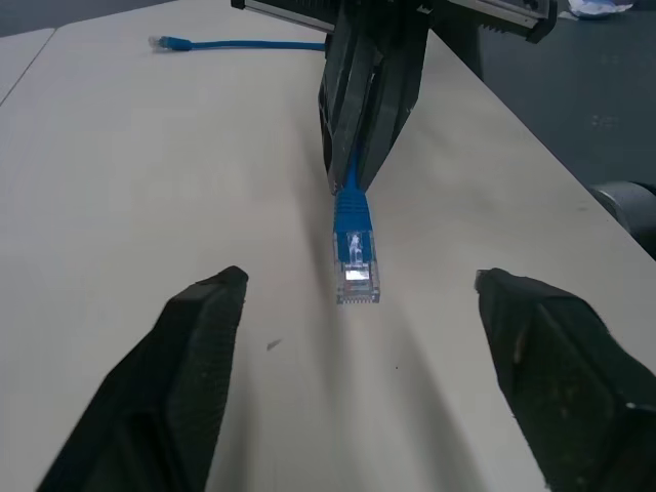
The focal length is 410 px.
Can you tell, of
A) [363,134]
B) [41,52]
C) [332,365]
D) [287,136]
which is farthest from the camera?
[41,52]

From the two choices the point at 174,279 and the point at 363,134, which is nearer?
the point at 363,134

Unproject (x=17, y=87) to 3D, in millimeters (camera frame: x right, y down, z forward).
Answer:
(-297, -155, 379)

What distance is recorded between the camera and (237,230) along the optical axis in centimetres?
20.9

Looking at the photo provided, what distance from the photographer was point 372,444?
13.4 cm

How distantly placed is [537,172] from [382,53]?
12.5 centimetres

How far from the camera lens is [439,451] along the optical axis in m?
0.130

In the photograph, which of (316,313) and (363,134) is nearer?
(363,134)

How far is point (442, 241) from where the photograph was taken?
186 mm

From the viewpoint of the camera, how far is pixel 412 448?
13.2cm

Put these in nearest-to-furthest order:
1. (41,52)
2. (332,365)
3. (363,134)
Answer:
1. (363,134)
2. (332,365)
3. (41,52)

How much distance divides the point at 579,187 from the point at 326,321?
145 mm

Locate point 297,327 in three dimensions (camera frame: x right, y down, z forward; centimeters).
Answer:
(-1.2, 3.2, 16.7)

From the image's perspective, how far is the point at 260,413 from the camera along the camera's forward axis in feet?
0.478

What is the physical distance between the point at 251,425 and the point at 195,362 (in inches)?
3.54

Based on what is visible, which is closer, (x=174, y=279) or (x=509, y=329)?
(x=509, y=329)

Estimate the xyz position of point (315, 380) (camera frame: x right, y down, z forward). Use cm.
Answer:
(-0.5, 5.0, 15.1)

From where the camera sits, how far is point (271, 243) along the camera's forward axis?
19.9 cm

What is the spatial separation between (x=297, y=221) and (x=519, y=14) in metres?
0.126

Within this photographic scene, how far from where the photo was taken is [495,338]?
9.0 cm

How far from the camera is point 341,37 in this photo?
0.137m

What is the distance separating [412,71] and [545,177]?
0.116m

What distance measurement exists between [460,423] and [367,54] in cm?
12.6
